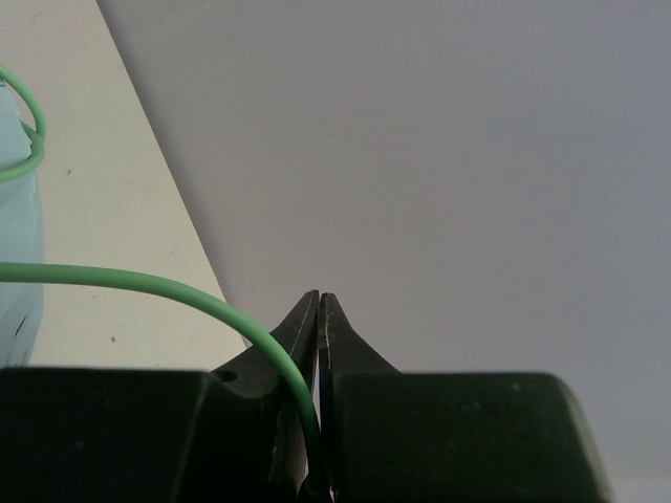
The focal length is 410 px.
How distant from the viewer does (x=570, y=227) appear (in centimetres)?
51.1

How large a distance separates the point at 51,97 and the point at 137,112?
131 mm

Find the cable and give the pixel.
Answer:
(158,281)

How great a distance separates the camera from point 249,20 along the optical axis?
53.9cm

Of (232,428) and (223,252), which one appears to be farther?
(223,252)

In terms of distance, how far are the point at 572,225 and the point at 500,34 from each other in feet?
0.805

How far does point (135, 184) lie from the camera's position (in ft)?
1.886

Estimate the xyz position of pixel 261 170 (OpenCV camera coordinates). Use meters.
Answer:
(-0.110, -0.130, 0.608)

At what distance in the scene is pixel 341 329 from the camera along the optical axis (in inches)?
4.10

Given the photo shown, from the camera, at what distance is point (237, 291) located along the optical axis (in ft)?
2.292

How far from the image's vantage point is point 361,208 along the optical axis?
22.96 inches

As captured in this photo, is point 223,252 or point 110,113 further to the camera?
point 223,252

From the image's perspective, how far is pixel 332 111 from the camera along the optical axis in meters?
0.548

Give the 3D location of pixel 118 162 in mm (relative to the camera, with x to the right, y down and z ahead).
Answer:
(-296, -130, 556)

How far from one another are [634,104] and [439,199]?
0.236m

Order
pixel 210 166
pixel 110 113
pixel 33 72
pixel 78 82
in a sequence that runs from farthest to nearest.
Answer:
pixel 210 166
pixel 110 113
pixel 78 82
pixel 33 72

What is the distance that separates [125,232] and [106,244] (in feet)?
0.119

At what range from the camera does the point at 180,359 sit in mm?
583
